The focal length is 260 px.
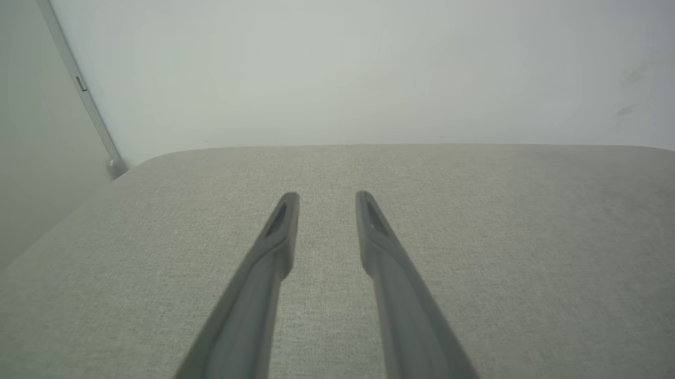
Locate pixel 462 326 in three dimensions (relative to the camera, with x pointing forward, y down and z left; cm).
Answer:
(19.3, 11.2, -9.6)

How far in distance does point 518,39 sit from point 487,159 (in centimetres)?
35.9

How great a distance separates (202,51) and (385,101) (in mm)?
458

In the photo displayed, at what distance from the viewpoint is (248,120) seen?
69.4 cm

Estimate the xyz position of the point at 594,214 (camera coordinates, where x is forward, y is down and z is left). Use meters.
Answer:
(0.288, 0.041, -0.300)

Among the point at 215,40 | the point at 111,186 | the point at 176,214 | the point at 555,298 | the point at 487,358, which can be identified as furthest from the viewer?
the point at 215,40

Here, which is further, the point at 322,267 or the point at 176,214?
the point at 176,214

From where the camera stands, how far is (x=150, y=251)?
262 mm

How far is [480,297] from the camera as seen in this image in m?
0.210

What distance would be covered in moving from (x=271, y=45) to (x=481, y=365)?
657mm

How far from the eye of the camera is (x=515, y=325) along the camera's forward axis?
0.627 ft

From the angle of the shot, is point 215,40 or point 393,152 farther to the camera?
point 215,40

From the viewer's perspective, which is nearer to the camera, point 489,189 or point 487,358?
point 487,358

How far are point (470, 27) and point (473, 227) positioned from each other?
1.632ft

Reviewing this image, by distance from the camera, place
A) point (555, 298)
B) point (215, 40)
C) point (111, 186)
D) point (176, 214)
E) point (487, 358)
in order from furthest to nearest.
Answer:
point (215, 40)
point (111, 186)
point (176, 214)
point (555, 298)
point (487, 358)

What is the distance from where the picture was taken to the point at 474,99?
0.637 metres

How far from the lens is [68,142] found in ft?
2.020

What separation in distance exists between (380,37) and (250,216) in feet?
1.621

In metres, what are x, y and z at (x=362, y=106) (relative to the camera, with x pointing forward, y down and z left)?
(0.657, -0.189, -0.066)

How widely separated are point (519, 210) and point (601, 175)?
0.199 meters

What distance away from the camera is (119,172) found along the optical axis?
2.513 feet

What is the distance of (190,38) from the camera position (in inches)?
23.21

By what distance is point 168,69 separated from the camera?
2.065 ft
